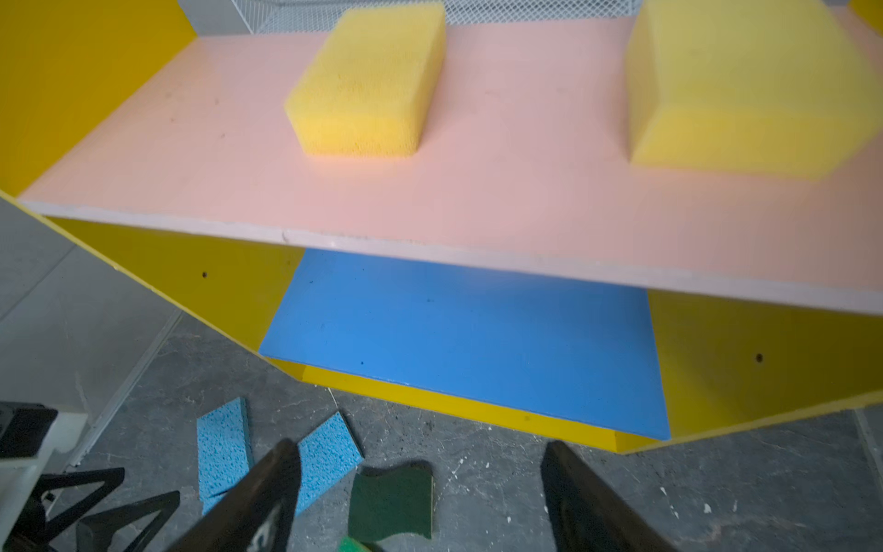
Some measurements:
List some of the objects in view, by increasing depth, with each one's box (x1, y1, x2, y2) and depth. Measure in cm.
- yellow sponge: [285, 3, 446, 156], 15.7 cm
- dark green scouring pad: [348, 464, 434, 544], 41.2 cm
- blue sponge: [296, 412, 363, 514], 45.8 cm
- blue sponge: [197, 397, 252, 512], 47.5 cm

